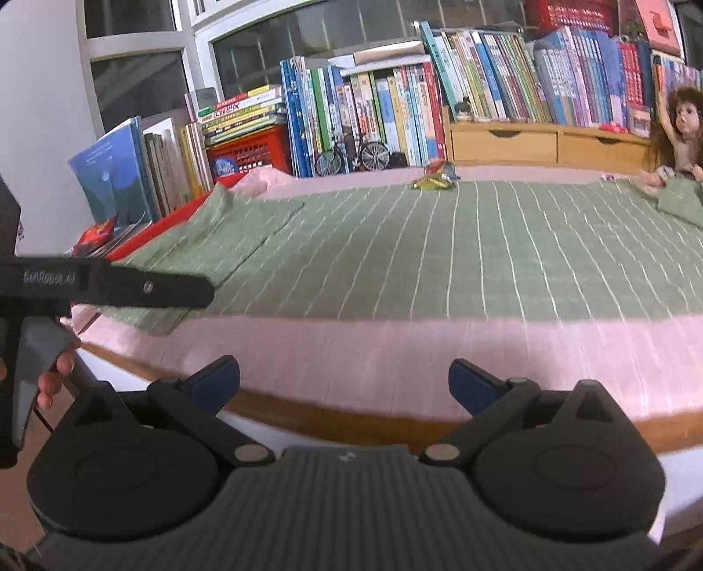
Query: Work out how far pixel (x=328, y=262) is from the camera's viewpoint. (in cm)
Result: 34.5 centimetres.
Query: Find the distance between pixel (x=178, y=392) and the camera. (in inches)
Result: 3.0 inches.
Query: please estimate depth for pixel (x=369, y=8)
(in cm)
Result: 70.8 centimetres.
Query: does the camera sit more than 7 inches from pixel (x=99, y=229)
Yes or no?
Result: Yes.
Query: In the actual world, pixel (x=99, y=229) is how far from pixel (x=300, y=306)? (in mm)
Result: 440 millimetres.
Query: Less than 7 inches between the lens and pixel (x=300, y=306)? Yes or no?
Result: No.
